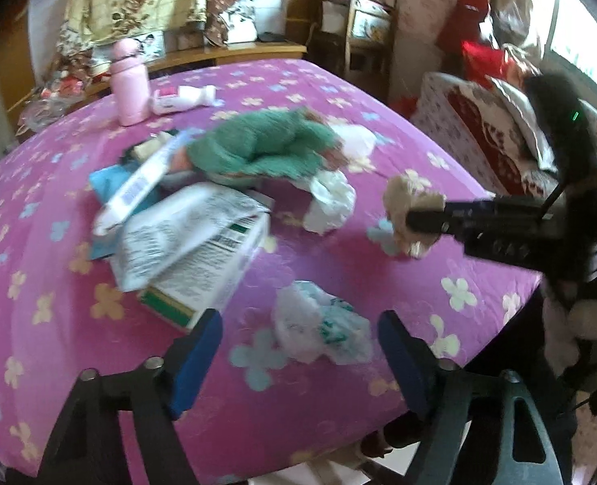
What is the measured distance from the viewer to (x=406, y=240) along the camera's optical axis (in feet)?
0.570

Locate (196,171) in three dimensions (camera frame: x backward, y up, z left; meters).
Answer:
(-0.193, 0.061, 0.086)

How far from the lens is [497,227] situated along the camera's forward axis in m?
0.099

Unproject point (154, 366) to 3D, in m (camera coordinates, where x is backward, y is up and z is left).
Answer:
(-0.067, -0.041, 0.049)

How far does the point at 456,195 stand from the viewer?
277mm

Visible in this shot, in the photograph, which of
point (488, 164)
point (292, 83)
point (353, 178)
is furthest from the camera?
point (488, 164)

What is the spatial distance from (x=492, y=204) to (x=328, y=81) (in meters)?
0.522

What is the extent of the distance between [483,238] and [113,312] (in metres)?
0.248

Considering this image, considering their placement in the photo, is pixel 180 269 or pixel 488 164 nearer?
pixel 180 269

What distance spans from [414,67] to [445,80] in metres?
0.787

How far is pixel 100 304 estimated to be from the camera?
0.153 metres

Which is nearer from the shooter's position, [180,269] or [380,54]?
[180,269]

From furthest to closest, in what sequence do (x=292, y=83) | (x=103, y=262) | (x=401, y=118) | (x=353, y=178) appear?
1. (x=292, y=83)
2. (x=401, y=118)
3. (x=353, y=178)
4. (x=103, y=262)

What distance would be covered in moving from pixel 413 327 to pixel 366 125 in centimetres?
32.5

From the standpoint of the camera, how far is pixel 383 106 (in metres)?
0.450

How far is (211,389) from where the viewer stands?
13.1 centimetres

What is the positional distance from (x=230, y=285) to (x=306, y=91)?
0.453 metres

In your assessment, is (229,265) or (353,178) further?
(353,178)

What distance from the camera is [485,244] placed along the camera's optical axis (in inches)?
3.82

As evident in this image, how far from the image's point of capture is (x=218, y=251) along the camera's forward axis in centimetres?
16.2

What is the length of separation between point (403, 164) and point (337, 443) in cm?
31.7

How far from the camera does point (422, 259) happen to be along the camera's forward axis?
20.8 cm

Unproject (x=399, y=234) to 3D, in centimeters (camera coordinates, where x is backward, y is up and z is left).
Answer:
(-18.1, 0.6, -7.7)
